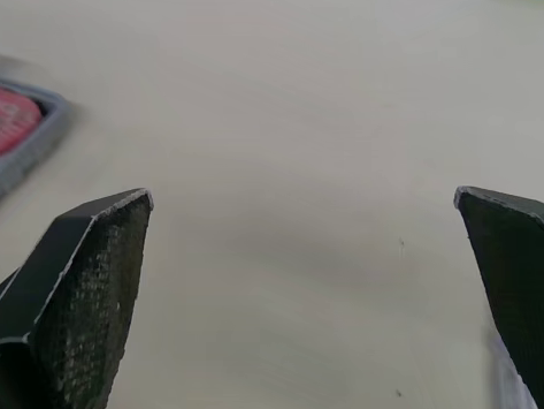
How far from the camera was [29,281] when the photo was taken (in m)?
0.061

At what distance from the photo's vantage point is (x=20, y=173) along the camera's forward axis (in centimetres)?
25.4

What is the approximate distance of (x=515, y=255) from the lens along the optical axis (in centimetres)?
8.0

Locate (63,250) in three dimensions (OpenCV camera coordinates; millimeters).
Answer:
(-31, 7, 65)

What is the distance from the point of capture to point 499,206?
8.6cm

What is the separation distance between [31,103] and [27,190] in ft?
0.213

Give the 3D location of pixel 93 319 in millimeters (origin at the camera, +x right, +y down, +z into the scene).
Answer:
(-27, 18, 69)

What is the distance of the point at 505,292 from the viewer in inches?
3.30

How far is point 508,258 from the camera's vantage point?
8.2cm

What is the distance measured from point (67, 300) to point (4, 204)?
0.719ft

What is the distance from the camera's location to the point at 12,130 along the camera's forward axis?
261mm

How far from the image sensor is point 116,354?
79mm

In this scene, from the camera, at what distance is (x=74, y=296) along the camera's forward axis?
6.4 centimetres

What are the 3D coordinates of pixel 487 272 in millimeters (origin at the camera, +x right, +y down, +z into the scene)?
(43, 14, 91)
